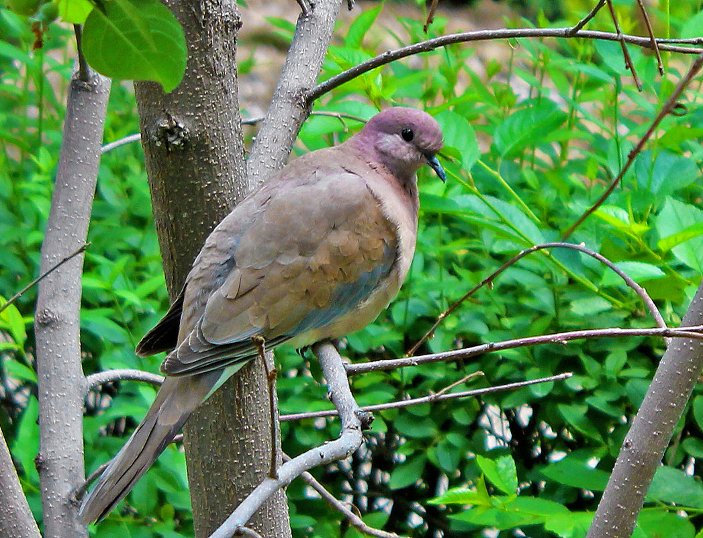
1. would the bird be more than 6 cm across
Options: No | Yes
Yes
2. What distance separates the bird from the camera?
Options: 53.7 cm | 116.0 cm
53.7 cm
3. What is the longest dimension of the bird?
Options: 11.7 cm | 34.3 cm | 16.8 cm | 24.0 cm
24.0 cm
